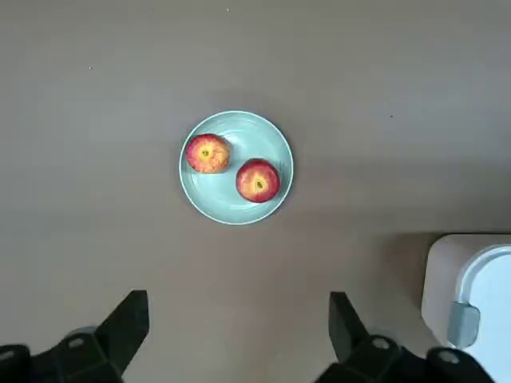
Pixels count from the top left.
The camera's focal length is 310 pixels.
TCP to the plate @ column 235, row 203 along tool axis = 41.4 cm
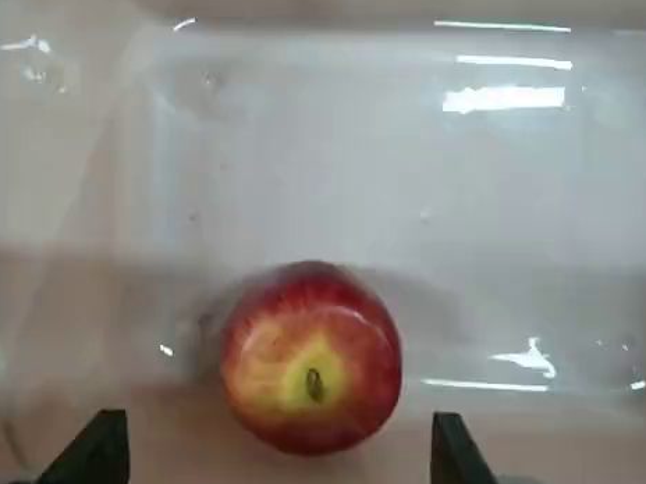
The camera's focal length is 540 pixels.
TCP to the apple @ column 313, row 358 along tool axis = 4.6 cm
